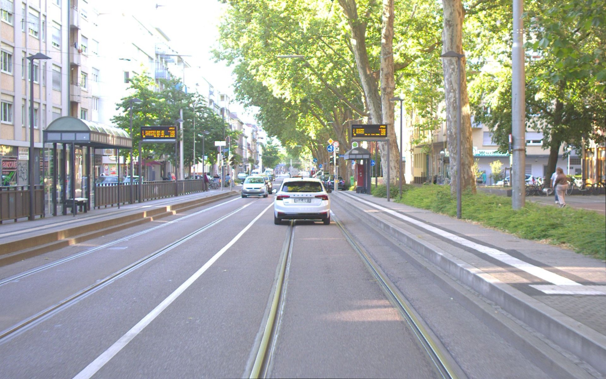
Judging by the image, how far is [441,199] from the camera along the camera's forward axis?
37.6 meters

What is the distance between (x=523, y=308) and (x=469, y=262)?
419cm

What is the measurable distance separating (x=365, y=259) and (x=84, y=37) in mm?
63472

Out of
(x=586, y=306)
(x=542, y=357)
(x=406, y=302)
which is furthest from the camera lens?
(x=406, y=302)

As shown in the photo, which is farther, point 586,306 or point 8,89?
point 8,89

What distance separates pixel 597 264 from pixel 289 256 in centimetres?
680

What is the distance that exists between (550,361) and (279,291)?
6249 millimetres

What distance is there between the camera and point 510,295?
10.8m

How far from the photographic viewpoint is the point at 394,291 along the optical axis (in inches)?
551

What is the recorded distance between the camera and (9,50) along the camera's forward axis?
5885cm

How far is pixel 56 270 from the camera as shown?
675 inches

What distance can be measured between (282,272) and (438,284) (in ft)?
10.2

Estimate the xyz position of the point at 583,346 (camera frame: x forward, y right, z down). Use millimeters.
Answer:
(7909, 2068, 1171)

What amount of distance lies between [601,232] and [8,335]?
9755 millimetres

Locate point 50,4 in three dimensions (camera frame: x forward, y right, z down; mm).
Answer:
(68149, -15790, -11343)

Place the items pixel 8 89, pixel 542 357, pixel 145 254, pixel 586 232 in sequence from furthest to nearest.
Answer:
1. pixel 8 89
2. pixel 145 254
3. pixel 586 232
4. pixel 542 357

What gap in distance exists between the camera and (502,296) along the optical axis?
11276 millimetres

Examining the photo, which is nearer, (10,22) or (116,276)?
(116,276)

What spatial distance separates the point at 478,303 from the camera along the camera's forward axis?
37.7 ft

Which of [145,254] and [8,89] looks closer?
[145,254]

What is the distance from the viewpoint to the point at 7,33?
58.5m

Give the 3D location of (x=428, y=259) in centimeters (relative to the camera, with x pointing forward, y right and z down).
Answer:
(1721, 202, 116)

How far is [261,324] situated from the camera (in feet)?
35.7
